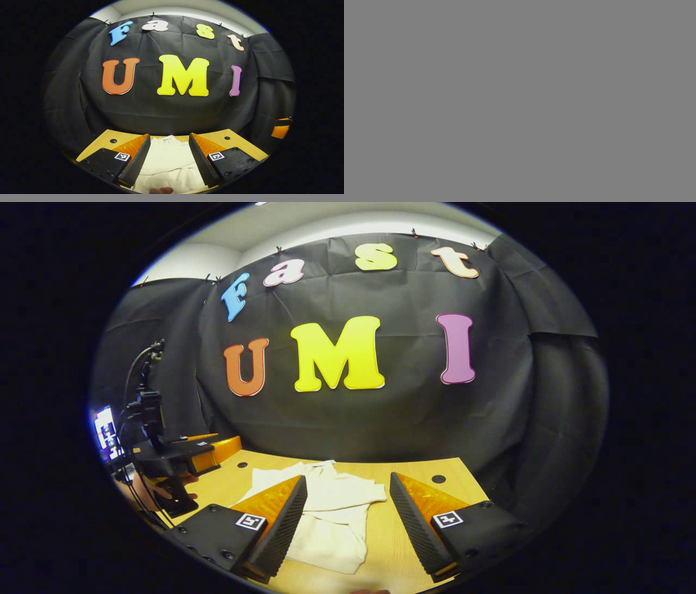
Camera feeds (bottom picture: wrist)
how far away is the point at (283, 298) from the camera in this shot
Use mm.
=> Approximately 644 mm.
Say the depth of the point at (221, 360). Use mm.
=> Its depth is about 769 mm.
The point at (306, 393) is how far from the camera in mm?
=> The camera is 699 mm from the point at (306, 393).
